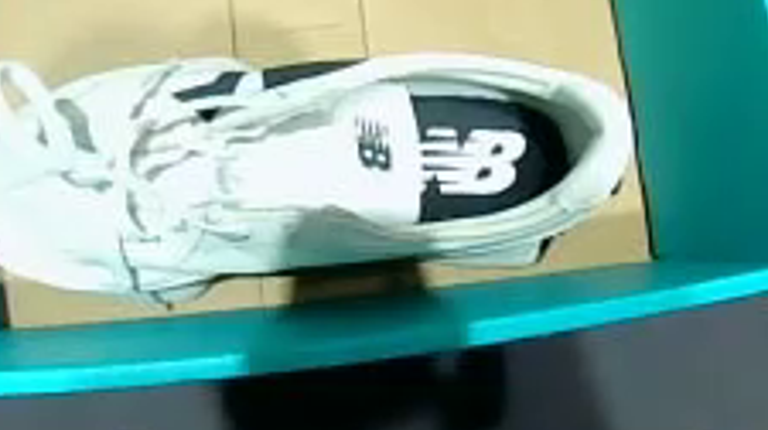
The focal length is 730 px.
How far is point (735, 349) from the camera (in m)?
0.402
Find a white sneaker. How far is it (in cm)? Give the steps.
Location: (291, 168)
Opposite edges: (297, 78), (300, 272)
Apparent span = sqrt((300 - 297)**2 + (272 - 78)**2) = 194 px
Real span ~ 7.4 cm
Distance from the camera = focal length * real span / apparent span = 730 * 7.4 / 194 = 27.8 cm
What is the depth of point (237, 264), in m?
0.272
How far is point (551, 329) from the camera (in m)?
0.234
